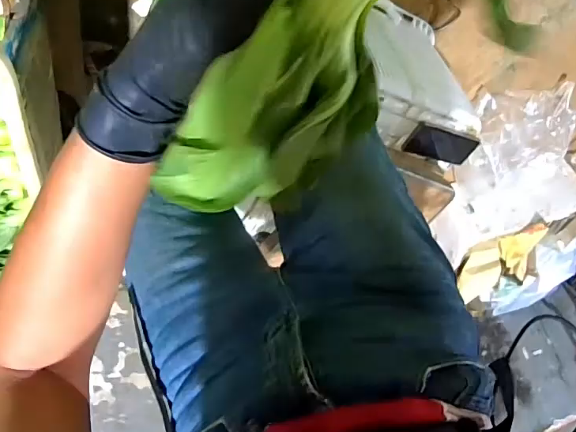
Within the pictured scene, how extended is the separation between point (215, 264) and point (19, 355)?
11.02 inches

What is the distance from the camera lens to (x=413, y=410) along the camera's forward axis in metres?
0.361

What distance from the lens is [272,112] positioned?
0.707 feet

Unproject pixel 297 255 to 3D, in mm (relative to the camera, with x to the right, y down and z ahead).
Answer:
(10, 43, 529)

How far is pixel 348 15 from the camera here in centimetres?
18.4

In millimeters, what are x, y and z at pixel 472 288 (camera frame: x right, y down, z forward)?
(657, 275, 1643)

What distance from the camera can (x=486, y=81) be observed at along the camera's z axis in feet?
4.235

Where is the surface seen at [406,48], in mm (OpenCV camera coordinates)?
(244, -334, 924)

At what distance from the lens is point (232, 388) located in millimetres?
415

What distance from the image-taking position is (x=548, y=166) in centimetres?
148.6

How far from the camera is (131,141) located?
22.9 centimetres

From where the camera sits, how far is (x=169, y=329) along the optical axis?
0.509m

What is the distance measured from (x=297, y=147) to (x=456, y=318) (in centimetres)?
30.6

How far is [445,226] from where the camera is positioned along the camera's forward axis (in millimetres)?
1596
